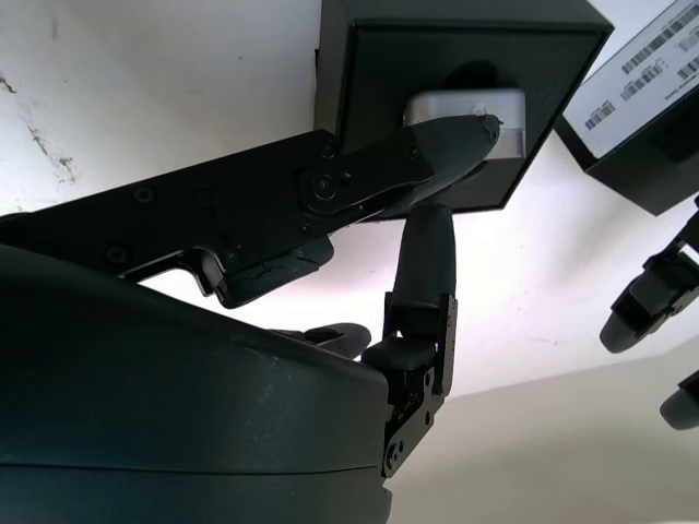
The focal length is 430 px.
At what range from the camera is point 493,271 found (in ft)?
1.184

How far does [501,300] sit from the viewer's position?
16.62 inches

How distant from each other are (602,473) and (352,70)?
98.8 cm

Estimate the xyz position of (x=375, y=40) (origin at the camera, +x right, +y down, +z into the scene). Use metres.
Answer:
(0.005, -0.064, 0.123)

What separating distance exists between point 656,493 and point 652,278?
882 millimetres

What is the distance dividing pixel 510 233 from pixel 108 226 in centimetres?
28.6

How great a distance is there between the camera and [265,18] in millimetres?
149

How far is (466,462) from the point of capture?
807 mm

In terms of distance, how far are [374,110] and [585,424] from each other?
939 mm

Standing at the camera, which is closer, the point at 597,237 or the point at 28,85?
the point at 28,85

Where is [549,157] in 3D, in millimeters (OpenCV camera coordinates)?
(113, -62, 252)

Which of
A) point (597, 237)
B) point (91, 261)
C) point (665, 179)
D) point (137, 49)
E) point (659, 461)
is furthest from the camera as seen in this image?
point (659, 461)

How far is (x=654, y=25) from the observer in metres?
0.186

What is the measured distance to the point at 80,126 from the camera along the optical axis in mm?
166

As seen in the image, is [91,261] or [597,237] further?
[597,237]

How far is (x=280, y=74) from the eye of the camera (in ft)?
0.552

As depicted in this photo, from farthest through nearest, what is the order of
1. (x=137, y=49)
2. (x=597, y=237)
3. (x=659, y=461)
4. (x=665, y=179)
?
(x=659, y=461) > (x=597, y=237) > (x=665, y=179) > (x=137, y=49)

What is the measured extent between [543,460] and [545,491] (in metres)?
0.056

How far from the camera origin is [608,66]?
19.9 centimetres

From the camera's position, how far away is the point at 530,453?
0.835 m

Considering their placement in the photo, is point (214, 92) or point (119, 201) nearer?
point (119, 201)

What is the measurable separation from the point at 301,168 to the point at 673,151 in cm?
20.2

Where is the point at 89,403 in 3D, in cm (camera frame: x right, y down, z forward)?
(-3.1, 1.6, 5.0)
